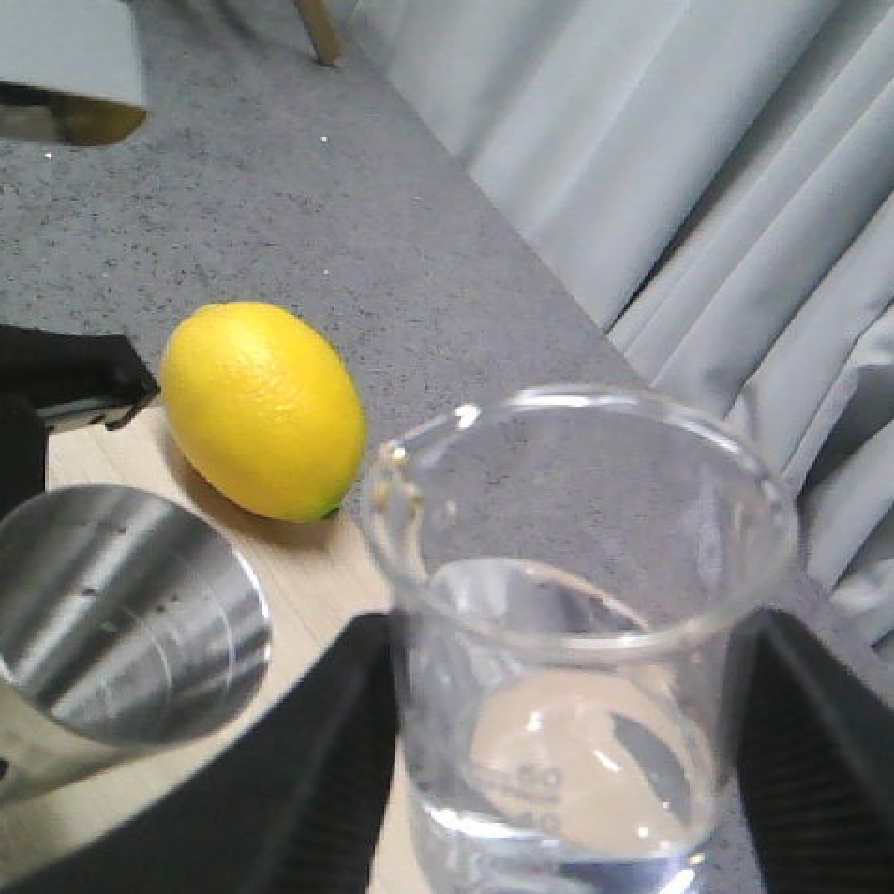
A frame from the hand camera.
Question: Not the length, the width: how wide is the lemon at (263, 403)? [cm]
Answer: 8.0 centimeters

